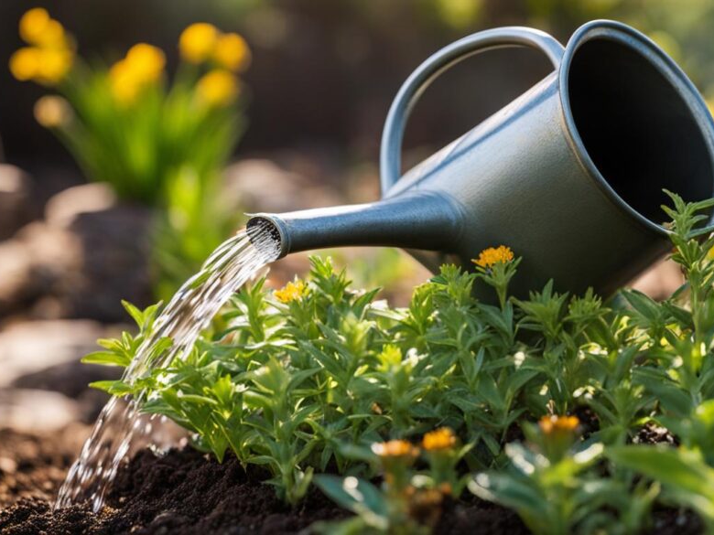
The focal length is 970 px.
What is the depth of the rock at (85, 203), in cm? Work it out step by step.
Opposite edges: (45, 221), (113, 190)
Actual size ≈ 40.6 cm
Size in pixels = √((113 − 45)² + (221 − 190)²) = 75 px
Depth = focal length × actual size / size in pixels = 970 × 40.6 / 75 = 525.1 cm
